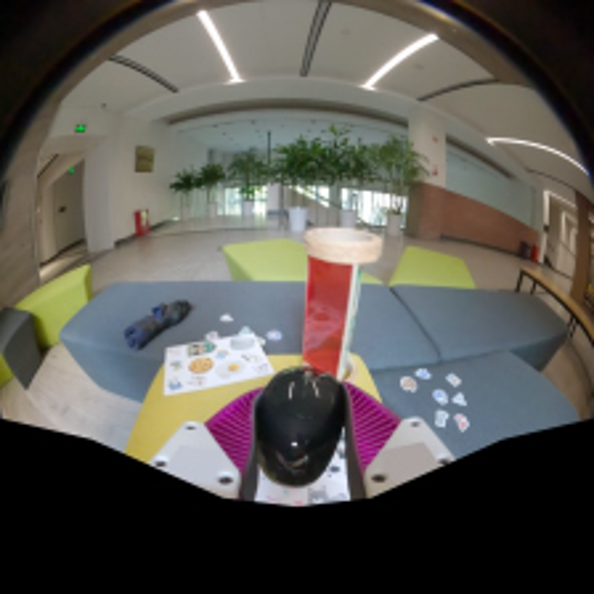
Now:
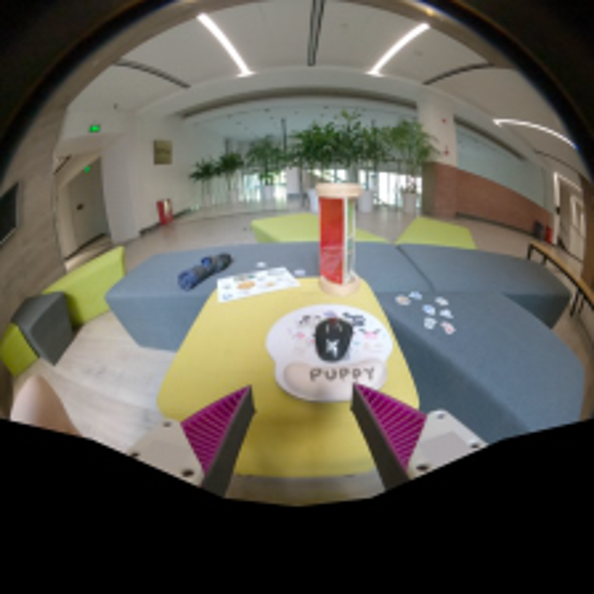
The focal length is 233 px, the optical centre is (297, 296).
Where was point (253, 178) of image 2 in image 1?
[234, 192]
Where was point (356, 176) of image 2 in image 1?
[339, 194]
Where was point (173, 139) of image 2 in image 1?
[156, 146]
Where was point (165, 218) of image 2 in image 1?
[142, 230]
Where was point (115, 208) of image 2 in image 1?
[93, 215]
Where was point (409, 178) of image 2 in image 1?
[394, 198]
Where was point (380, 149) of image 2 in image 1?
[367, 168]
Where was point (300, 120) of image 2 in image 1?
[286, 134]
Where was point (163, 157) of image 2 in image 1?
[144, 165]
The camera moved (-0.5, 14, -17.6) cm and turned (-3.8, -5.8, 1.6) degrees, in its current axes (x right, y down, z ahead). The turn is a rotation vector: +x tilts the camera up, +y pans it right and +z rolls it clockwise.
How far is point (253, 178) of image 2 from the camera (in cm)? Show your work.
Same point in image 1: (234, 192)
Lens distortion: too large to triangulate
Depth ≈ 556.9 cm
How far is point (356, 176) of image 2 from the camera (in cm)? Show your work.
Same point in image 1: (339, 194)
Lens distortion: too large to triangulate
Depth ≈ 418.7 cm
